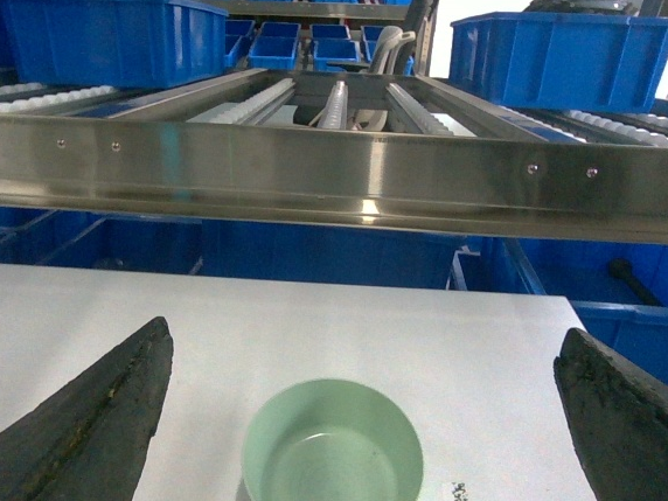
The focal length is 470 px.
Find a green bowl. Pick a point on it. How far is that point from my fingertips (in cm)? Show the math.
Where the fingertips would meet: pixel (365, 335), depth ~ 10.1 cm
Green bowl: pixel (332, 442), depth ~ 36.6 cm
Forward = object depth - fingertip depth = 36.6 - 10.1 = 26.5 cm
Right of the fingertips ~ -0.3 cm
Down from the fingertips ~ 14.4 cm
Distance = sqrt(forward**2 + right**2 + down**2) = sqrt(26.5**2 + (-0.3)**2 + 14.4**2) = 30.2 cm
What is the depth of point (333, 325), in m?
0.490
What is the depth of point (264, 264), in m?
0.860
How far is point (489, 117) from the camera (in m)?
0.671
